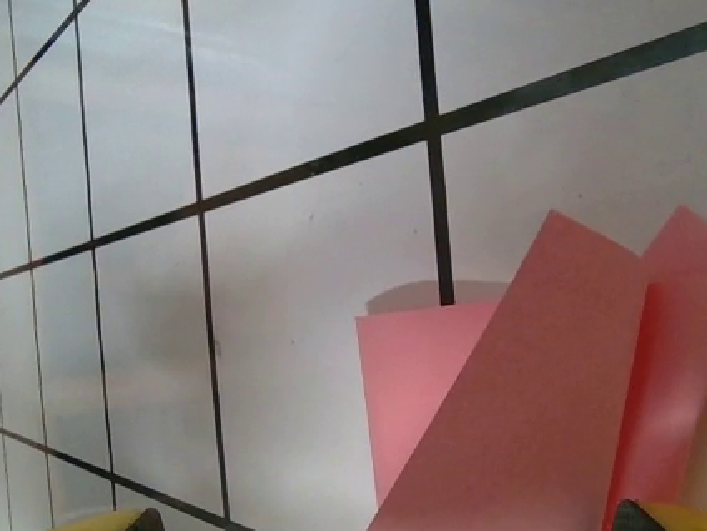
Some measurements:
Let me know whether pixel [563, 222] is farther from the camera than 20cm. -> No.
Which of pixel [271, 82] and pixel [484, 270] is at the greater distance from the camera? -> pixel [271, 82]
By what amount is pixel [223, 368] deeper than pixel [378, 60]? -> By about 5.7cm.
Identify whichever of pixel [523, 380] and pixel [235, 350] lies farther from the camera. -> Pixel [235, 350] is further away.
